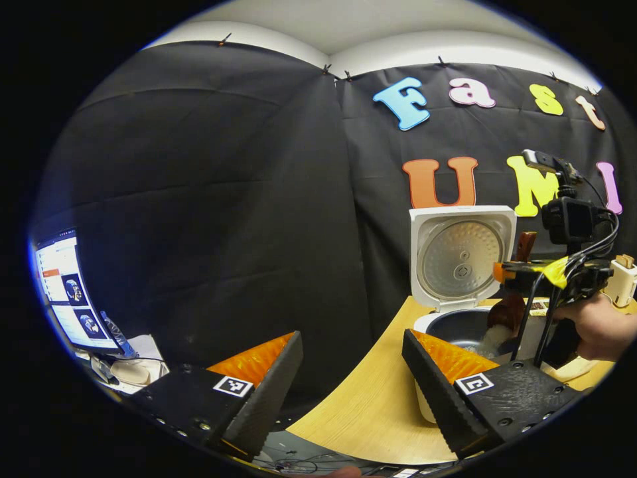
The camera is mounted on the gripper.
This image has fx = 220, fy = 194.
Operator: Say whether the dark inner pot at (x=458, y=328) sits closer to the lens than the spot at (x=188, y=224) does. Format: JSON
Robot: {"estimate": true}
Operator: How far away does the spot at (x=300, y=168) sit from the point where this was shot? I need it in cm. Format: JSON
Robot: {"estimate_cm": 73.4}
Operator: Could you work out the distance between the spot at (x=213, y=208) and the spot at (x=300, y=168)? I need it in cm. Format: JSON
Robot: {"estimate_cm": 34.5}
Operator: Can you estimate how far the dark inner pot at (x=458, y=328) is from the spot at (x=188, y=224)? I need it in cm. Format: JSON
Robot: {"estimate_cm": 74.6}
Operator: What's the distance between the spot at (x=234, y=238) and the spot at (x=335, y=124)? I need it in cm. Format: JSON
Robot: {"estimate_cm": 67.9}
